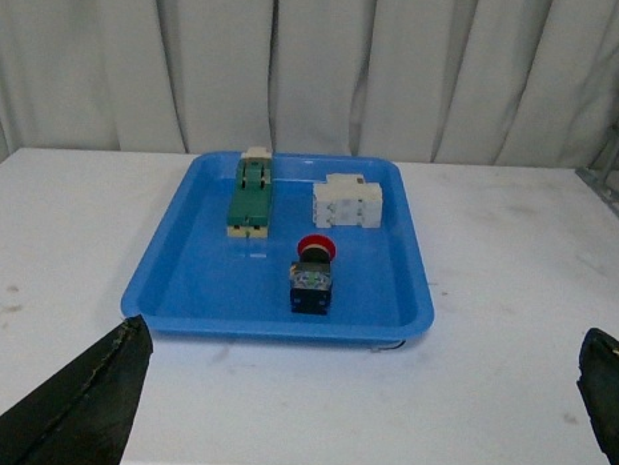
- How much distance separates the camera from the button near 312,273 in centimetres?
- It's roughly 47.7 centimetres from the lens.
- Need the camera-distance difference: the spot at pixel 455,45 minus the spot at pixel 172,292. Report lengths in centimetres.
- The spot at pixel 455,45 is farther by 13.6 centimetres.
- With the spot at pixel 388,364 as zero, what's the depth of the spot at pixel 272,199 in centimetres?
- 21.1 centimetres farther.
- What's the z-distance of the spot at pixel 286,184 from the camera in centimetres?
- Roughly 68.4 centimetres from the viewpoint.
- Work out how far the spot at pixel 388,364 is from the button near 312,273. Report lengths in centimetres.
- Around 10.1 centimetres.
